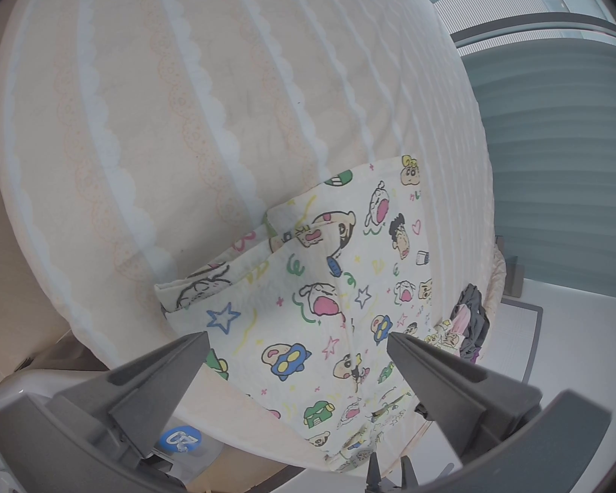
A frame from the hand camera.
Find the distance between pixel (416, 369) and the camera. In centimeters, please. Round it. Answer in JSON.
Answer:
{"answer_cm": 7}
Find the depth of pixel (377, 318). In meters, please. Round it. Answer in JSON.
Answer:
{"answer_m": 0.26}
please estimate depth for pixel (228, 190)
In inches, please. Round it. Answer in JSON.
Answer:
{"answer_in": 5}
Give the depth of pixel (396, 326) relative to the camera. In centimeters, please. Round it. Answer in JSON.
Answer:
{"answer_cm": 30}
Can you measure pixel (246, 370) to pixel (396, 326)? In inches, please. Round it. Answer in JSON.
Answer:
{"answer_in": 10}
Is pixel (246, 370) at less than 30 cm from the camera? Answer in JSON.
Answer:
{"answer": true}
